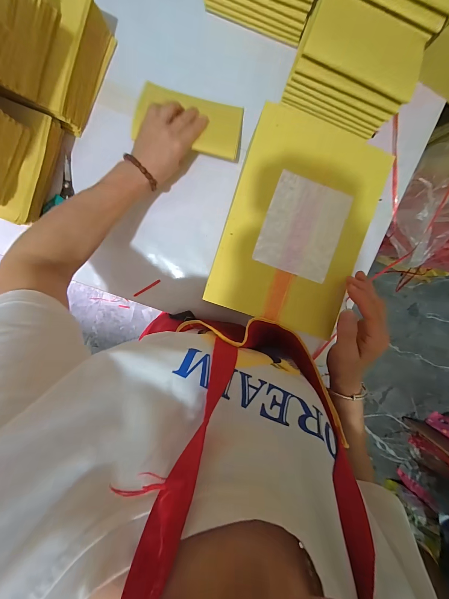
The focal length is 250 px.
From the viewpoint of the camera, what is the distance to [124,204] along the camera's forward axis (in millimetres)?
349

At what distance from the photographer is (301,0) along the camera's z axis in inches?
14.13

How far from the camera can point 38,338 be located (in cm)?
19.1

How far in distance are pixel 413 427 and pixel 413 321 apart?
697 millimetres

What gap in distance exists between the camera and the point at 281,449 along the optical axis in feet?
0.618

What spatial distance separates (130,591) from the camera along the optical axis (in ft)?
0.343

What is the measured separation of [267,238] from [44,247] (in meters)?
0.246

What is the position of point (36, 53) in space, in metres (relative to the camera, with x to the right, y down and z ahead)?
(-0.244, -0.319, 0.320)

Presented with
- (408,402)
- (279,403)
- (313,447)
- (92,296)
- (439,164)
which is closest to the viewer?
(313,447)

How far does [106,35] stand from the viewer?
0.385 m

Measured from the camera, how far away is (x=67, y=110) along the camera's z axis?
368 millimetres

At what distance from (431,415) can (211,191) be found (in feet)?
6.690

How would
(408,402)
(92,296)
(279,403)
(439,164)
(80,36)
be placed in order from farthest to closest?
(408,402)
(92,296)
(439,164)
(80,36)
(279,403)

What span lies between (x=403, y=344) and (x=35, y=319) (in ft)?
6.371

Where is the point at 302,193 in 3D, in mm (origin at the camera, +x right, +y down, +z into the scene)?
(89, -120, 280)

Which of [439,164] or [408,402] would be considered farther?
[408,402]

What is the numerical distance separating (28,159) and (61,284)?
0.721 feet

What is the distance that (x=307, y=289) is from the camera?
0.948ft

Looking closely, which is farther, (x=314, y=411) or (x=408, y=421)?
(x=408, y=421)

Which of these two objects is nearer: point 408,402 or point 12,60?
point 12,60

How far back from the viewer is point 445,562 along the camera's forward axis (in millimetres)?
1149

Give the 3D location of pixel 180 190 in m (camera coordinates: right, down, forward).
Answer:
(-0.080, -0.198, 0.449)

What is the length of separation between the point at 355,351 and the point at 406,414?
1.865 m
